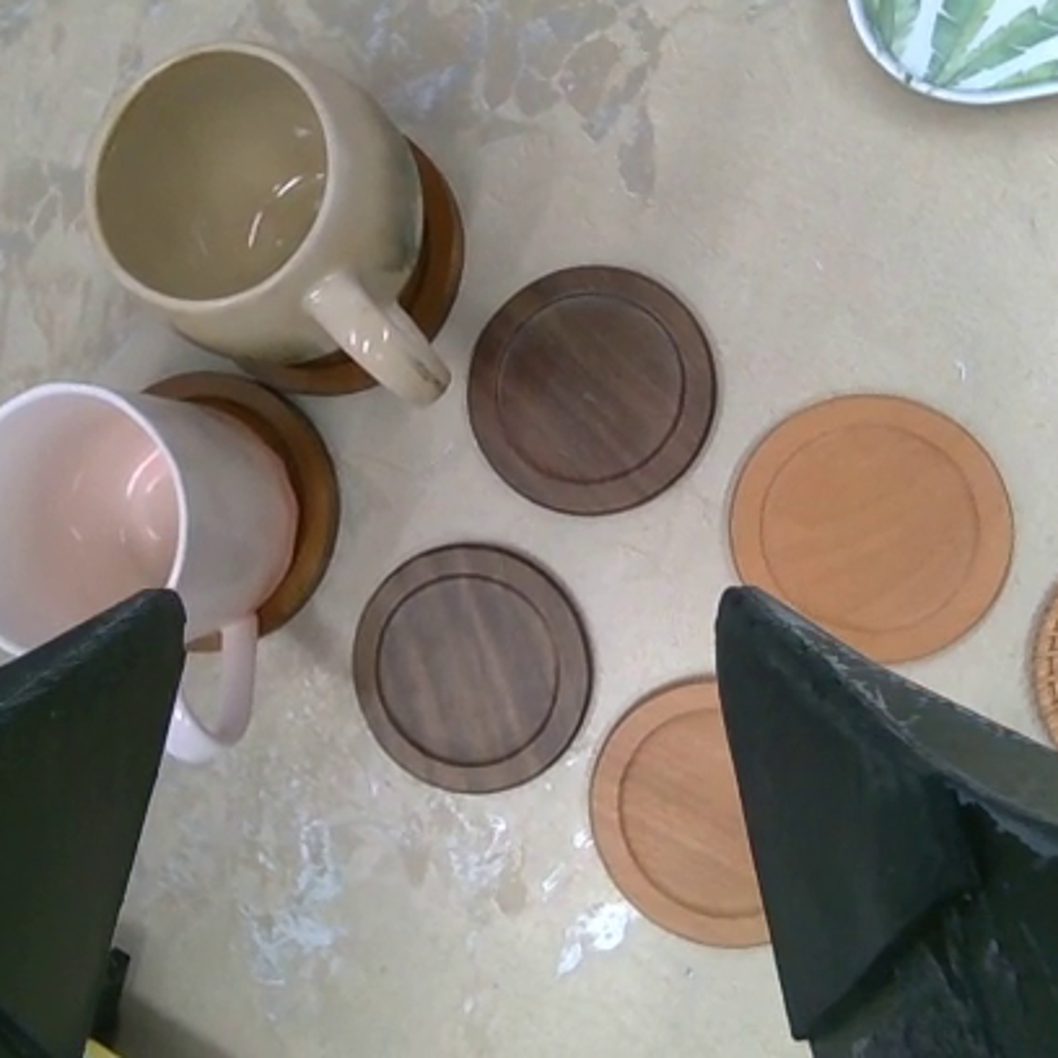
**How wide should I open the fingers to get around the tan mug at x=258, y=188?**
10.5 cm

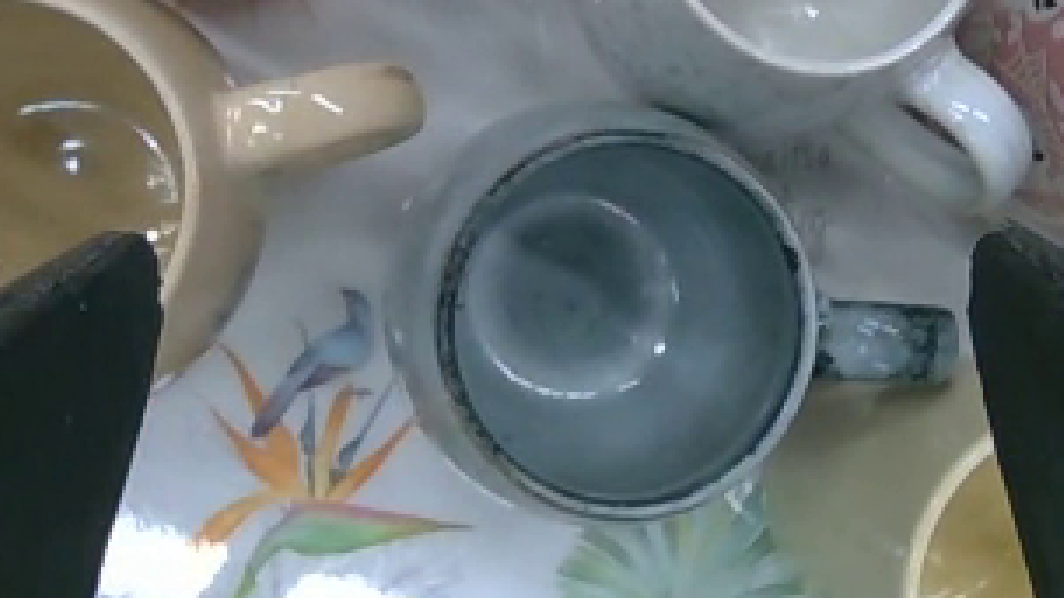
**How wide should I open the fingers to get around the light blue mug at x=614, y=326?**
8.8 cm

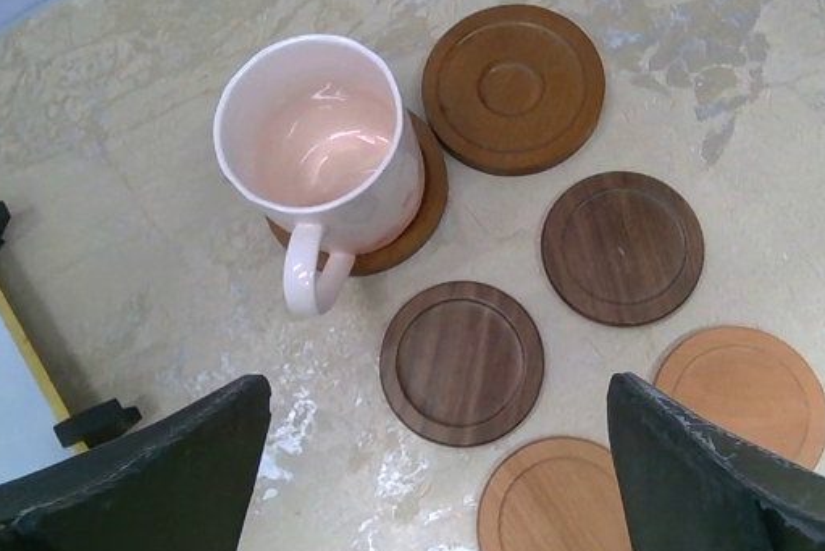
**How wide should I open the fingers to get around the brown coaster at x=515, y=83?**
10.9 cm

